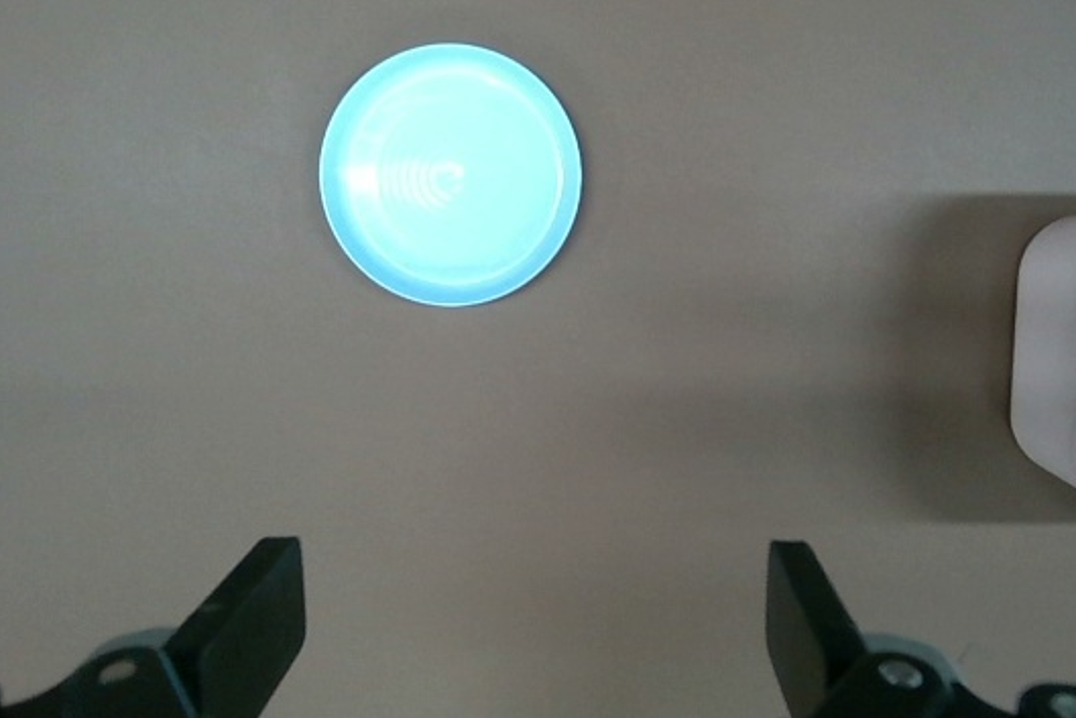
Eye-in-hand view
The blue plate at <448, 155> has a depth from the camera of 57.1 cm.
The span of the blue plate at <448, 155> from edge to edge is 18.6 cm.
